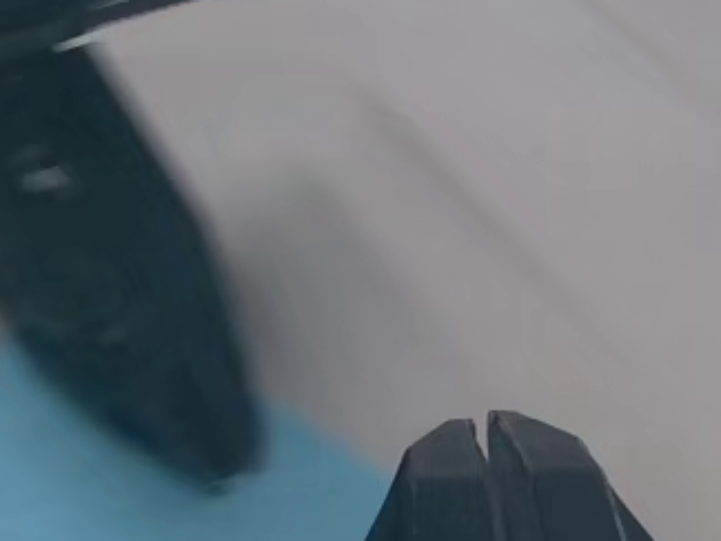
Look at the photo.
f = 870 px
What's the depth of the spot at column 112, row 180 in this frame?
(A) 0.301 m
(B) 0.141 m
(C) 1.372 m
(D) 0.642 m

B

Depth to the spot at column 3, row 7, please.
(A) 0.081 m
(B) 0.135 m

B

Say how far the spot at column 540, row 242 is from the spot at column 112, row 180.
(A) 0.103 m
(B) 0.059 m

A

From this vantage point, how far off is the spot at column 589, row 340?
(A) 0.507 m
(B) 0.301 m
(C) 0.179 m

C

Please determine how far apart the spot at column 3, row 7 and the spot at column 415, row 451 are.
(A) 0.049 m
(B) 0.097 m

B

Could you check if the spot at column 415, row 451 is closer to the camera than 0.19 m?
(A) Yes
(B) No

A

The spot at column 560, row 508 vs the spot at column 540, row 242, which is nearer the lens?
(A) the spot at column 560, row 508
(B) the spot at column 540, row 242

A

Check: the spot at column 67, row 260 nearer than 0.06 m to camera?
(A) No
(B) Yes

A

